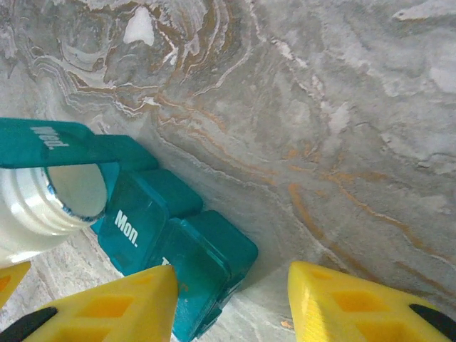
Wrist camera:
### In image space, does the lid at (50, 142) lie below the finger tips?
no

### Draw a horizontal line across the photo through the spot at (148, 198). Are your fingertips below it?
yes

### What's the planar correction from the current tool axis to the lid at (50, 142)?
6.3 centimeters to the left / 4.0 centimeters up

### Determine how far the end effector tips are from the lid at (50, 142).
about 7.8 centimeters

